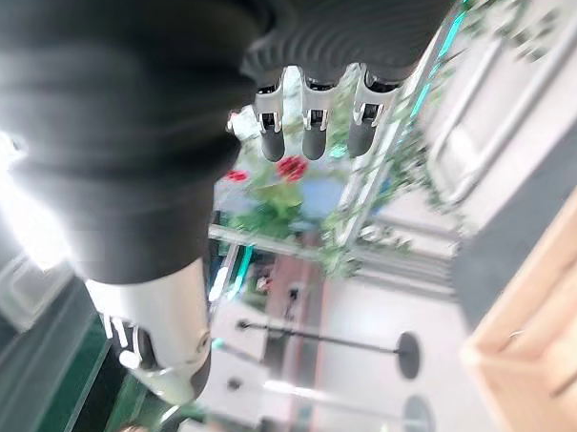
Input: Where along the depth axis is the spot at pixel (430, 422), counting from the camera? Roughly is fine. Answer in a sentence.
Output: The spot at pixel (430, 422) has a depth from the camera of 152 centimeters.
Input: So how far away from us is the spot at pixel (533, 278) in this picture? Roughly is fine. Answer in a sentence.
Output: The estimated depth of the spot at pixel (533, 278) from the camera is 45 centimeters.
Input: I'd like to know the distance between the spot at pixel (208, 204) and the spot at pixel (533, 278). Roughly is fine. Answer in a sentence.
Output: The distance of the spot at pixel (208, 204) from the spot at pixel (533, 278) is about 53 centimeters.
